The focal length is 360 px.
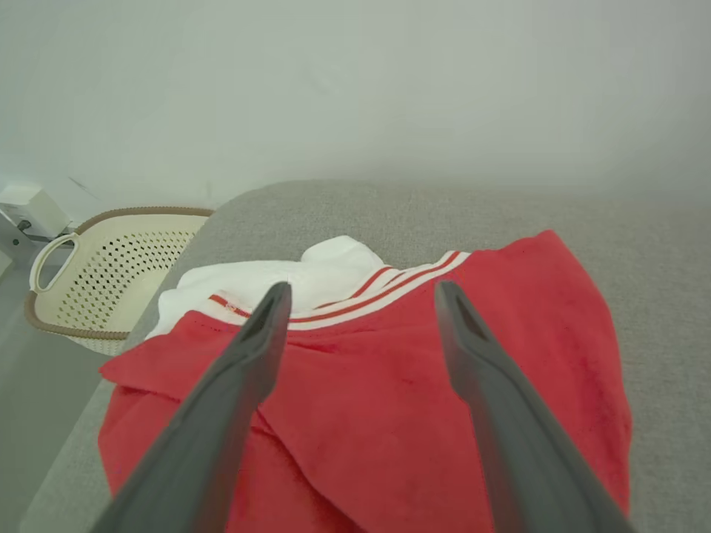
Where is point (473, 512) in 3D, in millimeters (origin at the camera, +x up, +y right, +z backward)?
(-75, 36, -110)

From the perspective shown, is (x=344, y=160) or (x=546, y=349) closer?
(x=546, y=349)

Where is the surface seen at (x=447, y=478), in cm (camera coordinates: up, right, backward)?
(-6.9, 3.0, -11.8)

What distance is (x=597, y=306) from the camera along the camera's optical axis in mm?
167

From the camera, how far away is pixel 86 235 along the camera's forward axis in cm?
57.7

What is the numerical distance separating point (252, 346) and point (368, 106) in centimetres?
35.0

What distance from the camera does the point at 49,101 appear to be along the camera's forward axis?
458mm

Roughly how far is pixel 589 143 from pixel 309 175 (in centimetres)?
31.3

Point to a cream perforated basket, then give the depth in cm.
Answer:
[106,275], 61.9 cm

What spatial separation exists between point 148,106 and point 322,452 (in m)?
0.472

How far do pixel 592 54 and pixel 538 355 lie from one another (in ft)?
0.952

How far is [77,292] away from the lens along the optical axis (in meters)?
0.573

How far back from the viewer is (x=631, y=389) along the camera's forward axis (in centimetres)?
16.8

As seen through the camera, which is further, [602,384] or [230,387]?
[602,384]

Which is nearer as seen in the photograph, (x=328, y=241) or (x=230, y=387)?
(x=230, y=387)

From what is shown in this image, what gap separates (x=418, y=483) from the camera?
0.385 ft

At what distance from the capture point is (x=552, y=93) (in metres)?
0.329

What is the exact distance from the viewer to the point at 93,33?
377 millimetres
